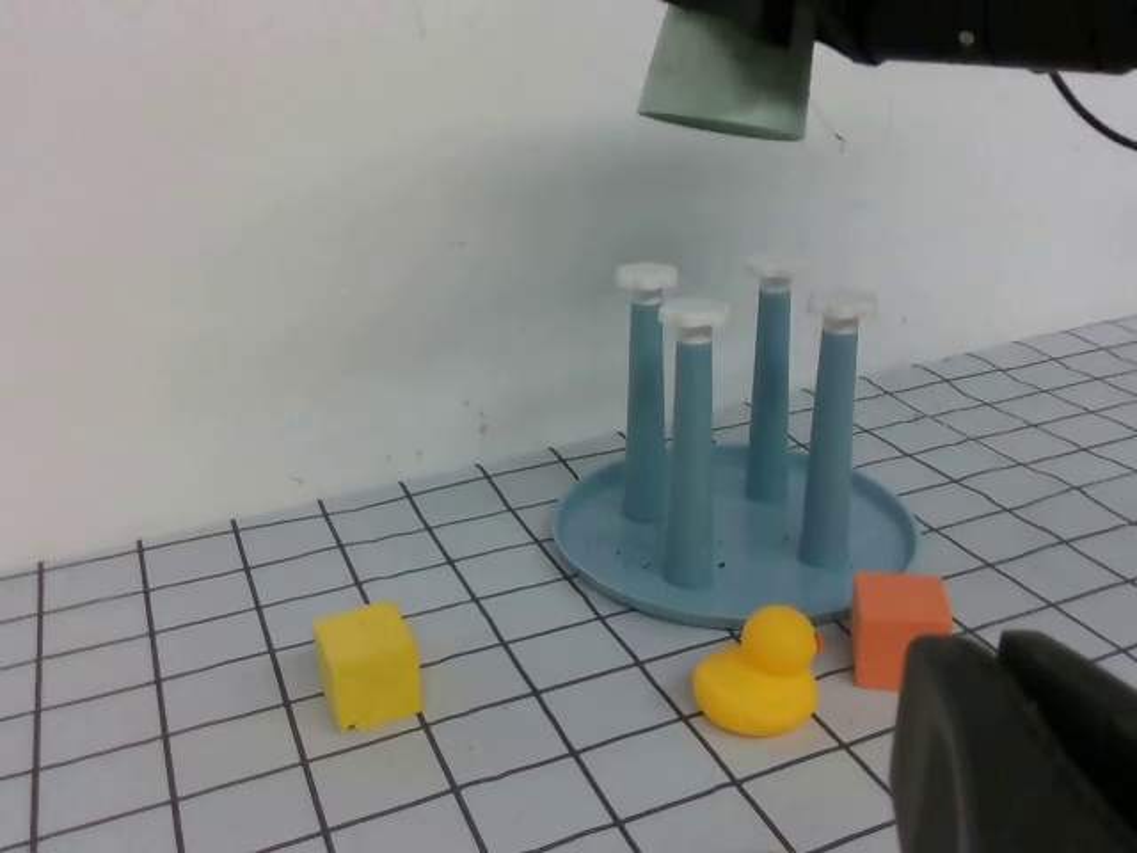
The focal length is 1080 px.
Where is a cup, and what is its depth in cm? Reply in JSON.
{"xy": [727, 80], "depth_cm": 39.2}
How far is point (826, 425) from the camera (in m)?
0.512
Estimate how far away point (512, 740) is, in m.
0.425
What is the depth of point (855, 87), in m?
0.678
